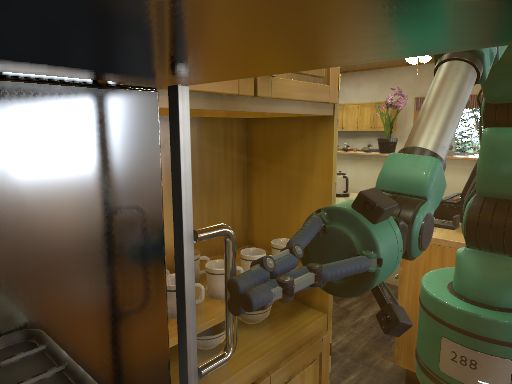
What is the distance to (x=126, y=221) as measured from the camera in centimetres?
30.9

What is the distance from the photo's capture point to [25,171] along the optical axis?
0.251 m

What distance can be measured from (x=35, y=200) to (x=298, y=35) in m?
0.214

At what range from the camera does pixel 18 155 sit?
247 millimetres

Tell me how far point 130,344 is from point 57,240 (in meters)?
0.115

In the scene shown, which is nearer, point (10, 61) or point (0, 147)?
point (10, 61)

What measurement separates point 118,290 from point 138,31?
23.8 cm

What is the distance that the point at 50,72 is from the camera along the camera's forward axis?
0.220m

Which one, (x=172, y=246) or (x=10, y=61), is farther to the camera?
(x=172, y=246)

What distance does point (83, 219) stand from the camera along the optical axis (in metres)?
0.283

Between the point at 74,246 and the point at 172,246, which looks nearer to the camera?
the point at 74,246

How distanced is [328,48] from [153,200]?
217 millimetres

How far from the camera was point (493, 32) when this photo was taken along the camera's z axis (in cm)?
13.1

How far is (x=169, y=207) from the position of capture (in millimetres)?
1245

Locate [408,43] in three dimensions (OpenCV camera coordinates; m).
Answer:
(0.059, -0.058, 0.148)

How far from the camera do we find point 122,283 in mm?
313

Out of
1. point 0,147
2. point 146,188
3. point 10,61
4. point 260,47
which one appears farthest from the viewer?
point 146,188

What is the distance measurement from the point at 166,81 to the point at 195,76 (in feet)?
0.113

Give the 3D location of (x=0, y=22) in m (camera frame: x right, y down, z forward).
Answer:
(-0.079, -0.052, 0.117)

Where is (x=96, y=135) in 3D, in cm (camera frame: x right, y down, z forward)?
(-11.9, -4.2, 28.4)

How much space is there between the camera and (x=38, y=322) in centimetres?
26.8

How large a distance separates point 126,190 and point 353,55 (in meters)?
0.209

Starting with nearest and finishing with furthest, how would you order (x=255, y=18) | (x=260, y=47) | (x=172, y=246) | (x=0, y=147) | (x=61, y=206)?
(x=255, y=18) → (x=260, y=47) → (x=0, y=147) → (x=61, y=206) → (x=172, y=246)
